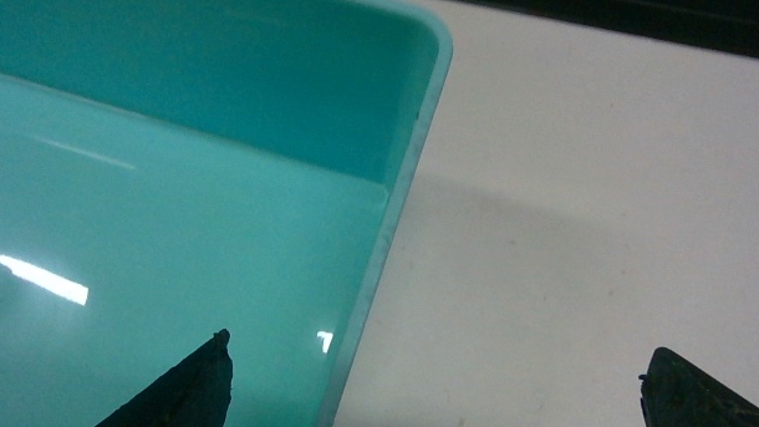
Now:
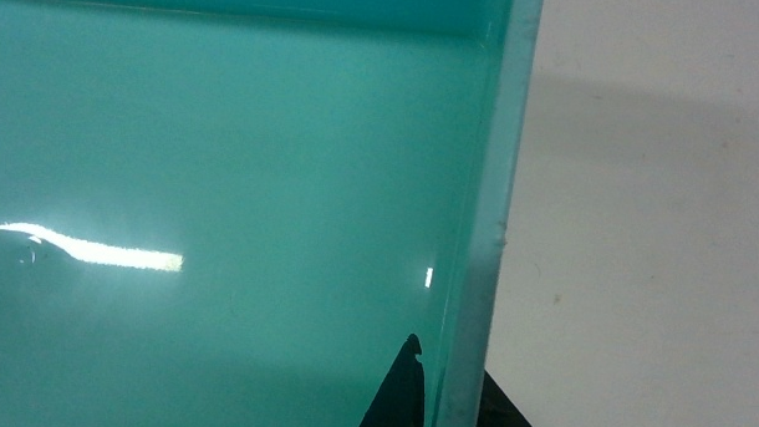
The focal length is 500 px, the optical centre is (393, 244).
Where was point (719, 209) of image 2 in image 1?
[598, 352]
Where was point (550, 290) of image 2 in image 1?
[454, 415]
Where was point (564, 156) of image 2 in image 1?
[477, 296]
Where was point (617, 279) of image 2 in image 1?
[510, 408]
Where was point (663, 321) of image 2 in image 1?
out of view
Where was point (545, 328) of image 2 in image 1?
out of view
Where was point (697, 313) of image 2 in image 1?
out of view
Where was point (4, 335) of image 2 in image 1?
out of view
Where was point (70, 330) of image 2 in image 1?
out of view
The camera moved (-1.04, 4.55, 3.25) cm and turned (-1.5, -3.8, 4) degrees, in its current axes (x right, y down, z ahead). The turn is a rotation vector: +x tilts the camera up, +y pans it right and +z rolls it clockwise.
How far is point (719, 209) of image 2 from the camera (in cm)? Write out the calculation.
In image 1: (598, 352)
Lens distortion: small
With the camera's turn undone = (598, 352) rotated by (1.5, 3.8, -4) degrees = (644, 325)
Parallax in y = 325 - 209 = 116 px
Pixels from centre = 325 - 244 = 81 px
Depth = (focal length · move down - pixels from centre · move ahead) / parallax = (500 · 4.55 - 81 · 3.25) / 116 = (2275 - 263.25) / 116 = 2011.75 / 116 = 17.3 cm
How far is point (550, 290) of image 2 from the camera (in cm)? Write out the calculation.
In image 1: (454, 415)
Lens distortion: small
With the camera's turn undone = (454, 415) rotated by (1.5, 3.8, -4) degrees = (499, 396)
Parallax in y = 396 - 290 = 106 px
Pixels from centre = 396 - 244 = 152 px
Depth = (focal length · move down - pixels from centre · move ahead) / parallax = (500 · 4.55 - 152 · 3.25) / 106 = (2275 - 494) / 106 = 1781 / 106 = 16.8 cm
